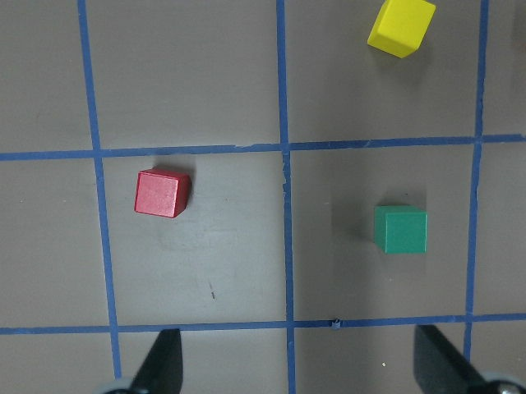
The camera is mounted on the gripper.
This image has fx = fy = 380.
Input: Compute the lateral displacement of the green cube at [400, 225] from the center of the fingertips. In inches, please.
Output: 5.6 in right
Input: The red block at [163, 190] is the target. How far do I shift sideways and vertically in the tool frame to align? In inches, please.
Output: 5.2 in left, then 1.4 in up
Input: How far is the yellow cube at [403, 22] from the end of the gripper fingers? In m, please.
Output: ~0.376 m
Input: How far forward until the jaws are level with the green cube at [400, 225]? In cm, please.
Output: ~28.4 cm
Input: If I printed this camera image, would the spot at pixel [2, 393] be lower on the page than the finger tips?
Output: yes
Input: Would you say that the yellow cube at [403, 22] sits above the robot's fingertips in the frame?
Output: yes
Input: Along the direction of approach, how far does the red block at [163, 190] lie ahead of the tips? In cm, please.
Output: ~28.4 cm
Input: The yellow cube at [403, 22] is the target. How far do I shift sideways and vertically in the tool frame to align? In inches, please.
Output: 5.3 in right, then 8.6 in up
